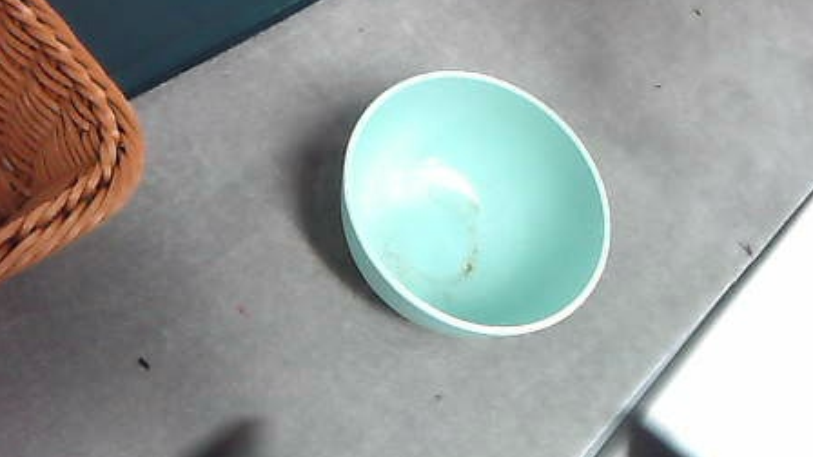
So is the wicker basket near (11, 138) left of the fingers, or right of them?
Left
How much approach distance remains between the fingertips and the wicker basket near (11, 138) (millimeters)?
205 mm
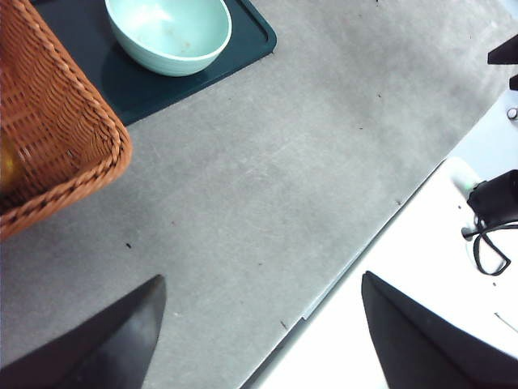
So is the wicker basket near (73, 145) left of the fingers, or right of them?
Left
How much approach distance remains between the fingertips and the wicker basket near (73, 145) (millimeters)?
206 mm
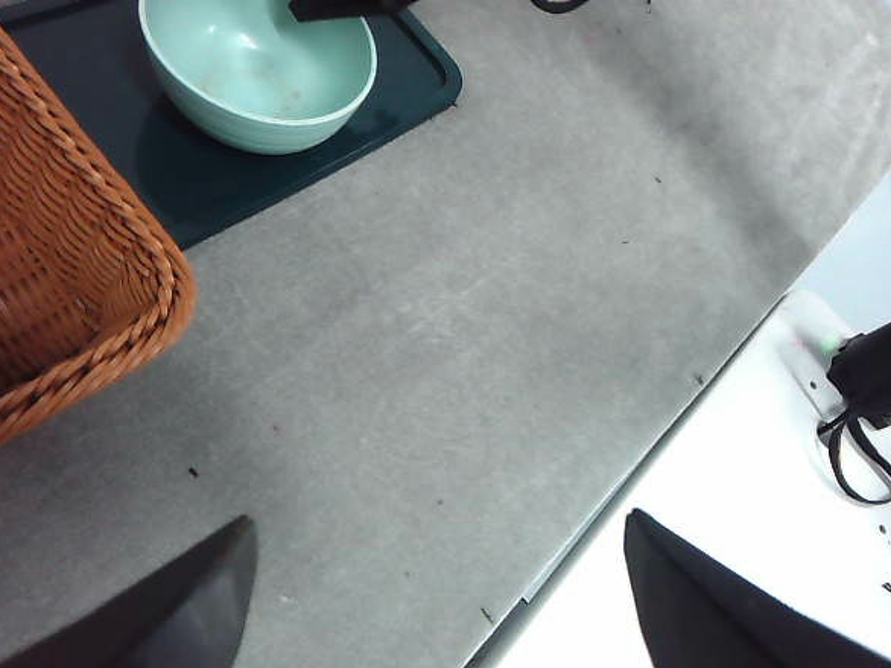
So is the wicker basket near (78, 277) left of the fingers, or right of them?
Left
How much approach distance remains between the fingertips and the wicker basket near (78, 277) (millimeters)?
206 mm
